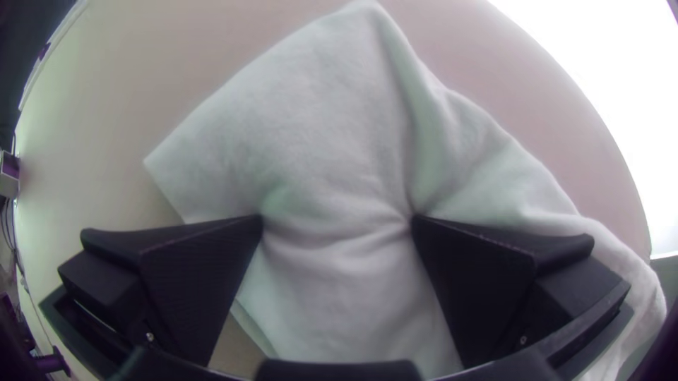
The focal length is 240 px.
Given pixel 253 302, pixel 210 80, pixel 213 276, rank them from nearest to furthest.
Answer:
pixel 213 276
pixel 253 302
pixel 210 80

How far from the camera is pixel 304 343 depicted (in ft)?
0.262

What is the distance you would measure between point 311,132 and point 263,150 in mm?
20

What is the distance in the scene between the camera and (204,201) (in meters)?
0.088

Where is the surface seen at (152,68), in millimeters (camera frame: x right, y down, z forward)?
(-119, -60, 112)

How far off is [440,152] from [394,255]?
0.148 ft

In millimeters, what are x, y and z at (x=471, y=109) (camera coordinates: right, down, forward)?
(58, -23, 95)

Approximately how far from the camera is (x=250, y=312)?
8.2 cm

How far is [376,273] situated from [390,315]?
20mm

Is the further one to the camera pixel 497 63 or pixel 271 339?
pixel 497 63

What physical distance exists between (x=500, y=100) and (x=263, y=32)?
0.141m

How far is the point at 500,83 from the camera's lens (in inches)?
4.63

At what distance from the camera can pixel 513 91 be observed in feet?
0.385

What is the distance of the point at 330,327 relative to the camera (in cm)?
8.0

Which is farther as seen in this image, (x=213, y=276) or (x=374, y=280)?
(x=374, y=280)

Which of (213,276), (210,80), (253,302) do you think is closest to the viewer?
(213,276)

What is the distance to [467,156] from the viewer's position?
9.2 cm

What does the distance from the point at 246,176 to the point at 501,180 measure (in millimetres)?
106

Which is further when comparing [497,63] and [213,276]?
[497,63]

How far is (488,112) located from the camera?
0.370 ft

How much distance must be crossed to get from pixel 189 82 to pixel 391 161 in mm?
113

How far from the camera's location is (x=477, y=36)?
0.408ft

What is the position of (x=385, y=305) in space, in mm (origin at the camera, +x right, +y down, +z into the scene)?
(18, 57, 83)
